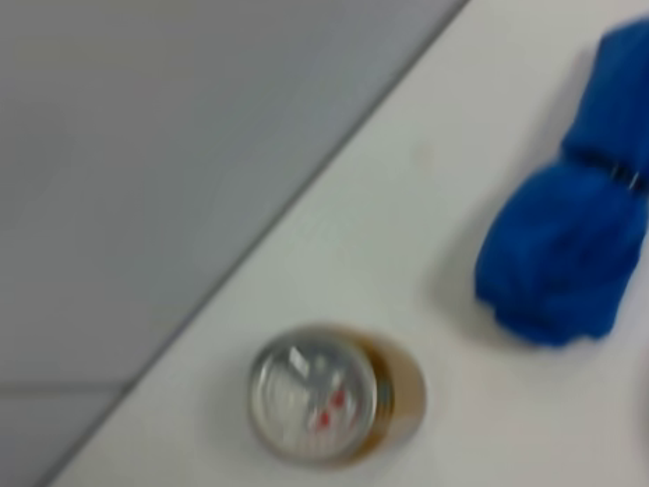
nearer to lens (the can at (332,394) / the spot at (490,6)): the can at (332,394)
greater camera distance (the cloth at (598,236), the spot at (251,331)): the spot at (251,331)
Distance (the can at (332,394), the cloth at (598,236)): 12.9 cm
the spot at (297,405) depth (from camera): 37.4 cm
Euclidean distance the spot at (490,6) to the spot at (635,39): 8.5 cm
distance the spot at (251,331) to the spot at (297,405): 6.4 cm
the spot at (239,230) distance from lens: 42.3 cm
